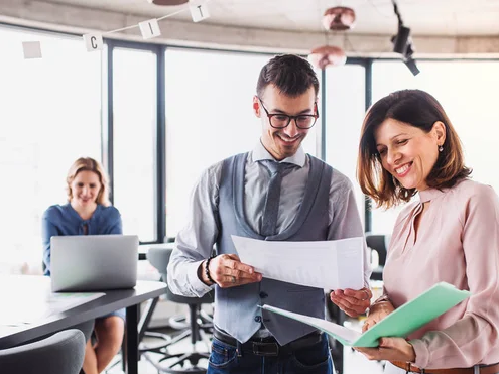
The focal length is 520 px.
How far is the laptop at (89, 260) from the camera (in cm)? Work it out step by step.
Endpoints: (50, 264), (137, 261)
Physical size ≈ 36.2 cm
Apparent size = sqrt((137 - 50)^2 + (264 - 261)^2) = 87 px
Depth = focal length * physical size / apparent size = 520 * 36.2 / 87 = 216.4 cm
